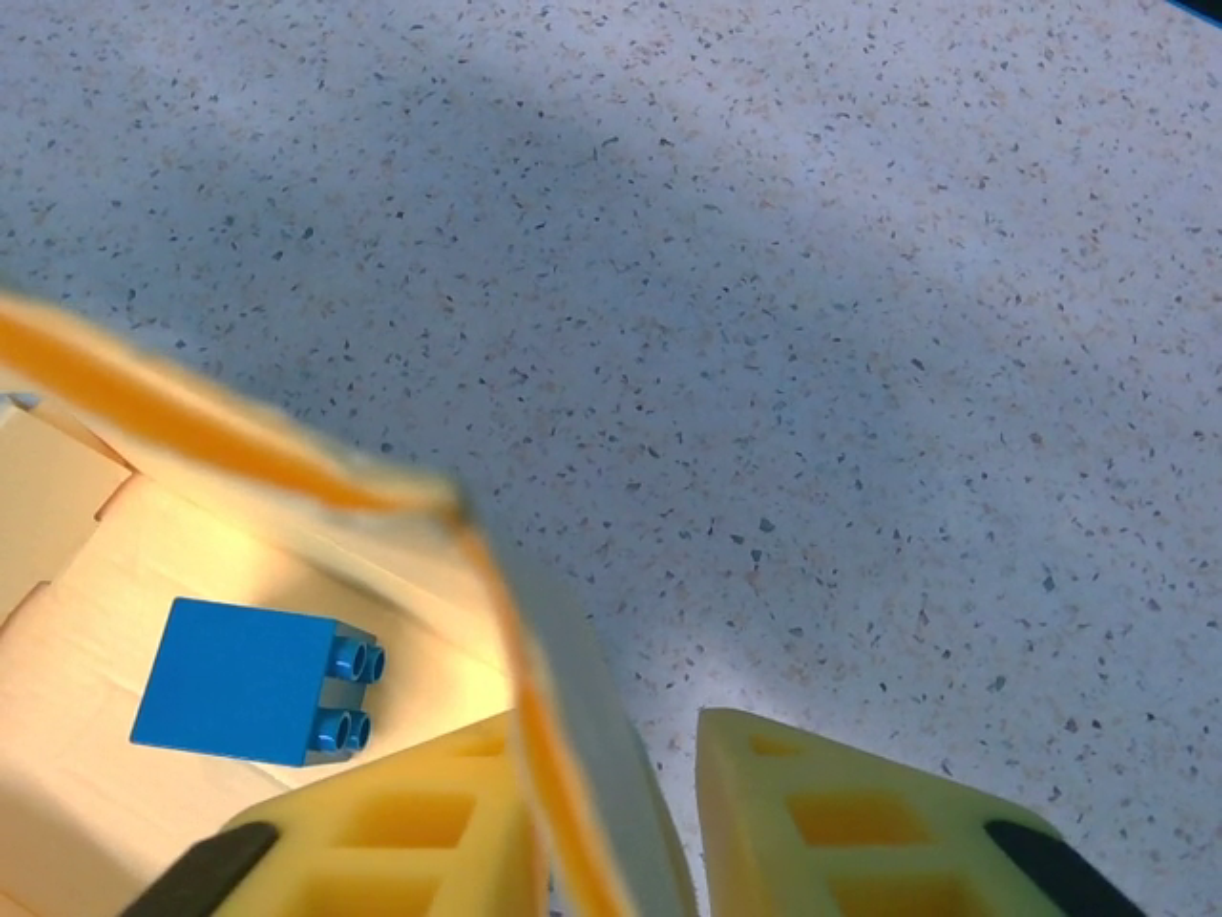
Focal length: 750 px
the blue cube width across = 3 centimeters
